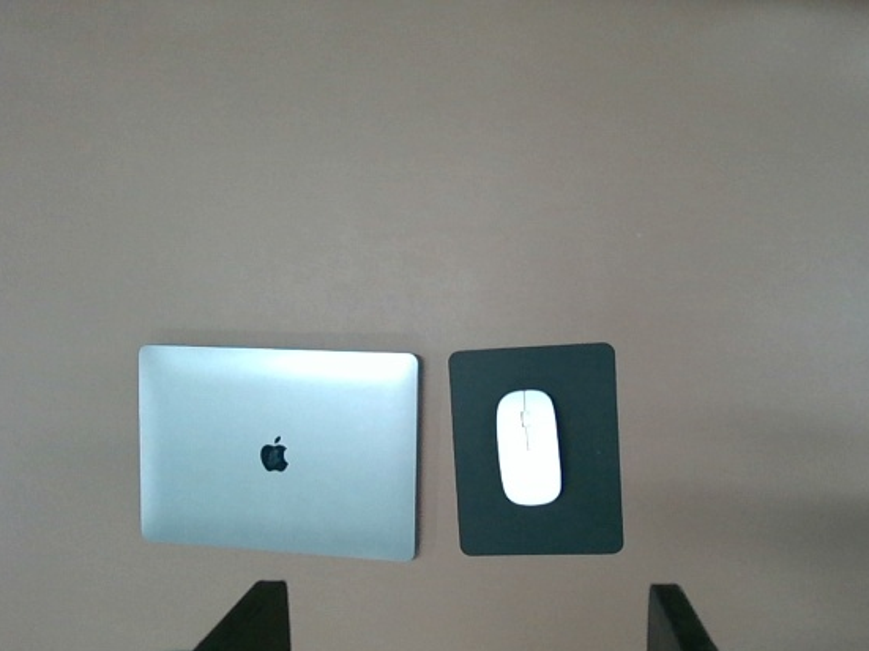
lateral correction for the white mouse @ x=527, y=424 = Right 3 centimetres.
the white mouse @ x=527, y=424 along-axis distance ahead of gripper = 42 centimetres.
